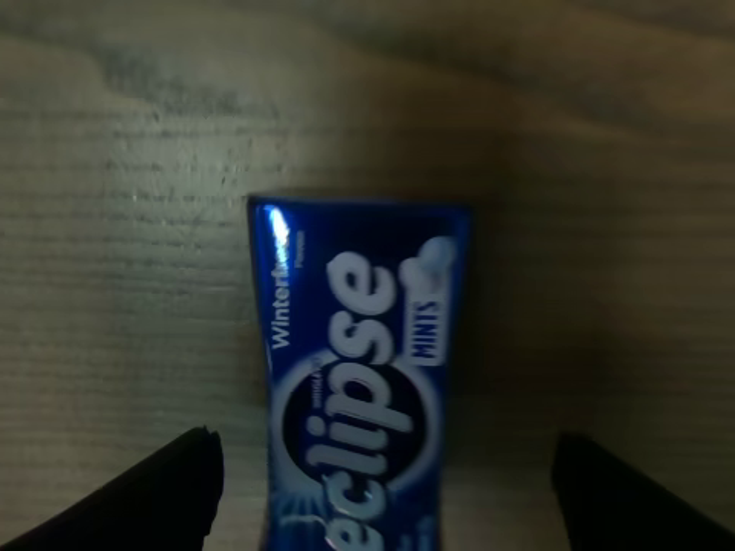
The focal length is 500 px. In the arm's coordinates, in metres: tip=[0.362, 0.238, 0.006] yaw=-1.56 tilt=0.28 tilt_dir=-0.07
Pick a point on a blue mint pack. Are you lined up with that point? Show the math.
Blue mint pack: pixel (362, 381)
Where the gripper would land: (395, 434)
Offset right in the picture ≈ -0.006 m
Offset up in the picture ≈ 0.014 m
Picture right, in the arm's axes = (cos(yaw), sin(yaw)) = (cos(-1.56), sin(-1.56)) = (0.011, -1.000)
Picture up, in the arm's axes = (-sin(yaw), cos(yaw)) = (1.000, 0.011)
Move = offset right * picture right + offset up * picture up = -0.006 * (0.011, -1.000) + 0.014 * (1.000, 0.011) = (0.014, 0.006) m
Goal = tip + move = (0.362, 0.238) + (0.014, 0.006) = (0.376, 0.244) m
Length of the move = sqrt(0.014^2 + 0.006^2) = 0.015 m
Lined up (within 0.02 m)? 0.015 < 0.02, so yes
